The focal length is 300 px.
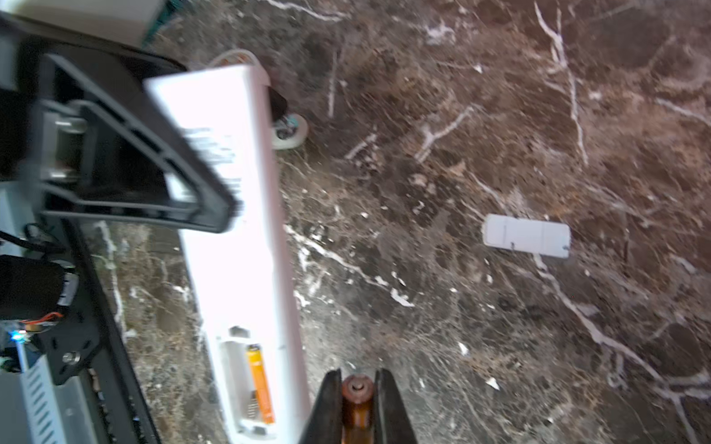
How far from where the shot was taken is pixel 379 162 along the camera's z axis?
29.9cm

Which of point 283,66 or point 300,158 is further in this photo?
point 283,66

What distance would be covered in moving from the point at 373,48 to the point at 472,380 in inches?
12.73

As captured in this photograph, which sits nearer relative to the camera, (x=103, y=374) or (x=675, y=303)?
(x=675, y=303)

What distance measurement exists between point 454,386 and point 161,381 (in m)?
0.277

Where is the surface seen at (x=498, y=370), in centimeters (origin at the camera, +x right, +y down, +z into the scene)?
(10.5, 10.1, 22.4)

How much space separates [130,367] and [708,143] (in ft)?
1.779

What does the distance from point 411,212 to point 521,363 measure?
0.136 m

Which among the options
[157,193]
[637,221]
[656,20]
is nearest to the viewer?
[157,193]

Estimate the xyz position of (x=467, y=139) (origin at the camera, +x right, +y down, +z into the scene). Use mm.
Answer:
(104, -72, 279)

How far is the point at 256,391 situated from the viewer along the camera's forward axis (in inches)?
6.28

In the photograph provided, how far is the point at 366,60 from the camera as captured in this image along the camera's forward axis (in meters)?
0.340

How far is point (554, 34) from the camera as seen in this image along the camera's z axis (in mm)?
282

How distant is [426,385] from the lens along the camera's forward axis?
235 millimetres

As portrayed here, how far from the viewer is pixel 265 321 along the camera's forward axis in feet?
0.463

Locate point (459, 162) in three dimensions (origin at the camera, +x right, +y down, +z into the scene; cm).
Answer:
(9.5, -5.1, 27.5)

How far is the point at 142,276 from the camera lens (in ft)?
1.143

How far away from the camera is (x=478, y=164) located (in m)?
0.269

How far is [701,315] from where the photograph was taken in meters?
0.199

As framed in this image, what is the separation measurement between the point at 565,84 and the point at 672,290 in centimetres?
17.1

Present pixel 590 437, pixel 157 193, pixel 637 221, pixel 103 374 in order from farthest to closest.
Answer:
1. pixel 103 374
2. pixel 637 221
3. pixel 590 437
4. pixel 157 193

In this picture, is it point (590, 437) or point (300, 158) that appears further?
point (300, 158)

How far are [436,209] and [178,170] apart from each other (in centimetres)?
20.6
